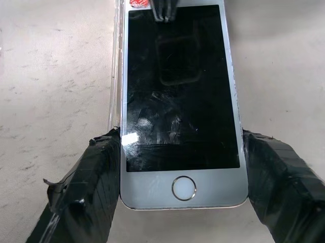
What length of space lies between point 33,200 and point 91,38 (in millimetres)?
95

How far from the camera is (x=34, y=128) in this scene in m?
0.109

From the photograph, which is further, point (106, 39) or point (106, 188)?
point (106, 39)

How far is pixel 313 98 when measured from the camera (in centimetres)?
11.0

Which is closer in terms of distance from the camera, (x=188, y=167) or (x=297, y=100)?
(x=188, y=167)

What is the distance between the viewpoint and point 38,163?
104 mm

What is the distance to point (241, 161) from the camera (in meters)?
0.087

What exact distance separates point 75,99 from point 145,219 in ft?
0.243

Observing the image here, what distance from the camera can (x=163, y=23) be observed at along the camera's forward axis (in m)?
0.105

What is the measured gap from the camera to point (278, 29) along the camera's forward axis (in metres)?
0.120

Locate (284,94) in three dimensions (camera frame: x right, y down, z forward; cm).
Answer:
(6.9, -1.4, 11.1)

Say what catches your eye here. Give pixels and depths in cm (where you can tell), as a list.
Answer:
- white smartphone [181, 108]: 9.4 cm
- clear plastic phone case [115, 76]

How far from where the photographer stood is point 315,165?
103 mm

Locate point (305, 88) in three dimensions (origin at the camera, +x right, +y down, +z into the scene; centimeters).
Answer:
(8.1, -1.8, 11.2)

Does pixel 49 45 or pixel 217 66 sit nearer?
pixel 217 66

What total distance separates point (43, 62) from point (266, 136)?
127 millimetres

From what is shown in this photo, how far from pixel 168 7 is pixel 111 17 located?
0.041 m

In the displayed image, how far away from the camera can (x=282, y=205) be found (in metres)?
0.062
